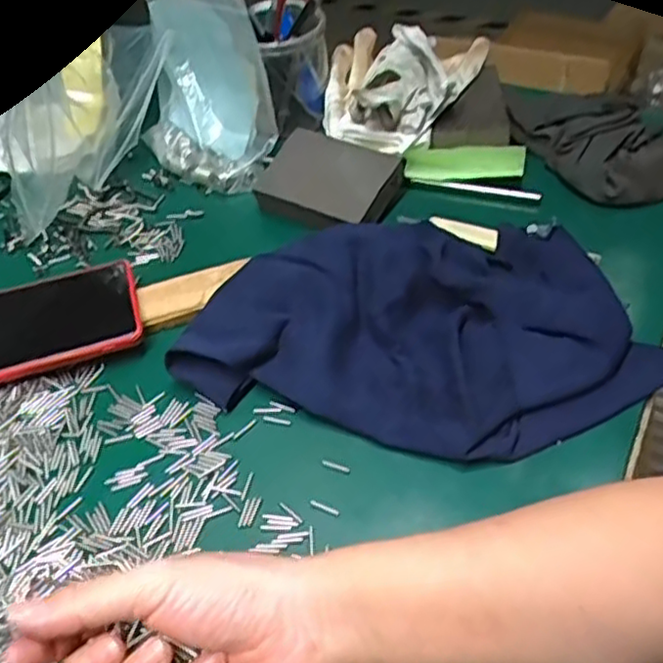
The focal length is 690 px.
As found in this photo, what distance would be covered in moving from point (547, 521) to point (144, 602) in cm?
17.3

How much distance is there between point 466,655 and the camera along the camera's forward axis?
28.8 centimetres

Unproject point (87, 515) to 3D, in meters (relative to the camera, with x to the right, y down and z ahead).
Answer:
(-0.138, 0.104, 0.391)

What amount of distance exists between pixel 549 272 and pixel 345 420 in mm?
171

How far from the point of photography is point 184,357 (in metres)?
0.429

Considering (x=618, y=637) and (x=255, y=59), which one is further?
(x=255, y=59)

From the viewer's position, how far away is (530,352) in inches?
16.29

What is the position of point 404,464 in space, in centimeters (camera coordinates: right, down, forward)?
(4.1, 7.6, 39.3)

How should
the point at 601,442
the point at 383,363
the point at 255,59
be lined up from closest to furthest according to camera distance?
the point at 601,442, the point at 383,363, the point at 255,59

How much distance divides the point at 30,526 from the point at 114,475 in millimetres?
52

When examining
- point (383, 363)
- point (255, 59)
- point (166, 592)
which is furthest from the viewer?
point (255, 59)

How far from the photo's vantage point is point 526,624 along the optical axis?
0.287 metres

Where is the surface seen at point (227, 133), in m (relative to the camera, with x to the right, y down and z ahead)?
(-0.088, -0.167, 0.581)

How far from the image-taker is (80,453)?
1.376 feet

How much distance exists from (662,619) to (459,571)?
0.084m

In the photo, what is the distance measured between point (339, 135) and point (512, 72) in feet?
2.473

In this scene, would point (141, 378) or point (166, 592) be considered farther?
point (141, 378)

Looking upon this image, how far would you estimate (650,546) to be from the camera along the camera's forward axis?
0.287 metres

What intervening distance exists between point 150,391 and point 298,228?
185 millimetres

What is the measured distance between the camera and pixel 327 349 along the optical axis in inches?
16.91

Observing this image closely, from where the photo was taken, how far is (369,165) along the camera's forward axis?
1.744 feet

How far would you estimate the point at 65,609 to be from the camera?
266 mm

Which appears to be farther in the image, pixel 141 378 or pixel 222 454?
pixel 141 378
